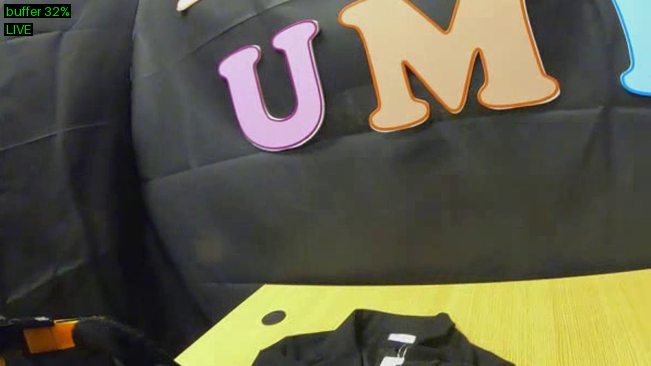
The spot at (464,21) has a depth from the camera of 22 inches.
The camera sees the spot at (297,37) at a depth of 29 inches.
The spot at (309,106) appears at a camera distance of 30 inches.
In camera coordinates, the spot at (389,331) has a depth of 20 inches.
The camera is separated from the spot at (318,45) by 28 inches.
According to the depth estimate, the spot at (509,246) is 25 inches from the camera.
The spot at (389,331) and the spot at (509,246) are 12 inches apart.
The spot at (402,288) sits 27 inches from the camera.
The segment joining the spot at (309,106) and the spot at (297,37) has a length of 7 inches.
